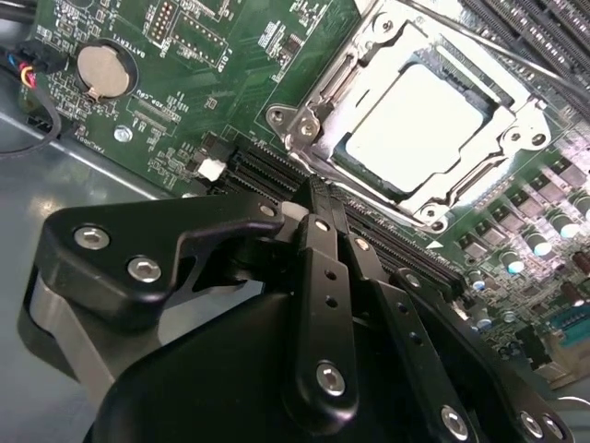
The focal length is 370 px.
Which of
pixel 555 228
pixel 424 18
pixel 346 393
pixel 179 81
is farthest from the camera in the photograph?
pixel 555 228

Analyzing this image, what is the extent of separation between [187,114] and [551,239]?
184mm

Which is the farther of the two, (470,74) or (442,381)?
(470,74)

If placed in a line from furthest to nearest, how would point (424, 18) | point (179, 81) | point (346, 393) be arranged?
point (179, 81)
point (424, 18)
point (346, 393)

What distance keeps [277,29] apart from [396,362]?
0.389 feet

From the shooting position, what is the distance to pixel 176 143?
0.163m

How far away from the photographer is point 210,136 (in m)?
0.159

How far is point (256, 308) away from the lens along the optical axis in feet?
0.263

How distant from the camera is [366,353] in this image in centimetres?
8.2

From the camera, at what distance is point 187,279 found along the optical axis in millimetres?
91

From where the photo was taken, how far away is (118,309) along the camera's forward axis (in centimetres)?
6.5

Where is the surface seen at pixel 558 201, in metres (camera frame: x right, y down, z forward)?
(0.122, -0.008, 0.167)

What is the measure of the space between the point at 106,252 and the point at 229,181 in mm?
102

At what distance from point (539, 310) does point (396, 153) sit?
0.139 meters

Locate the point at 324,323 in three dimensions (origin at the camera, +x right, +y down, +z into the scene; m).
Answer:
(0.006, 0.021, 0.075)

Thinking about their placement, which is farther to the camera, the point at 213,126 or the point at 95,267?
the point at 213,126

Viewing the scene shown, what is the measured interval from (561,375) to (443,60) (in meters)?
0.186

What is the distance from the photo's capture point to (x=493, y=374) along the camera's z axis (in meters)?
0.087

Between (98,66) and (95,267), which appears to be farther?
(98,66)

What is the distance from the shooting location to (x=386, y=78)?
134mm

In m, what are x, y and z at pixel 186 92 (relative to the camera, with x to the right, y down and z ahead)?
(-0.044, -0.052, 0.150)

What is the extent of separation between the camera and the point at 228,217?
0.098 meters

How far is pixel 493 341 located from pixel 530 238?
0.085m
